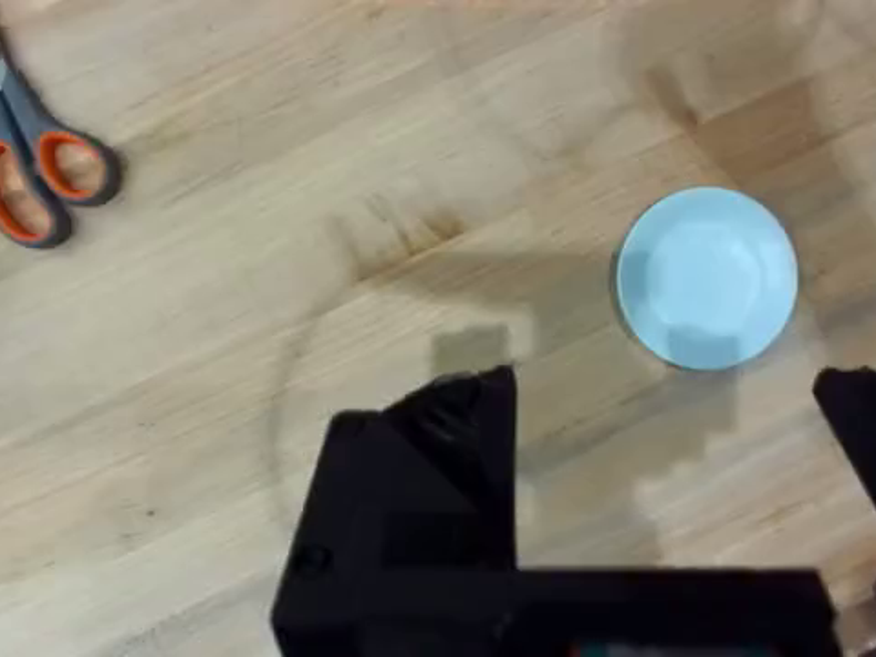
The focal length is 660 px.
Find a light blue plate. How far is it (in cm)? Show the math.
Position in the image: (705, 280)
Endpoints: (641, 214), (771, 344)
Size in the image = sqrt((771 - 641)^2 + (344 - 214)^2) = 184 px
Physical size: about 11.7 cm
Distance = focal length * physical size / size in the image = 660 * 11.7 / 184 = 42.0 cm
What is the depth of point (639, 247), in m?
0.418
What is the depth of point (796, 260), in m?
0.430
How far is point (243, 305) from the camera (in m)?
0.412
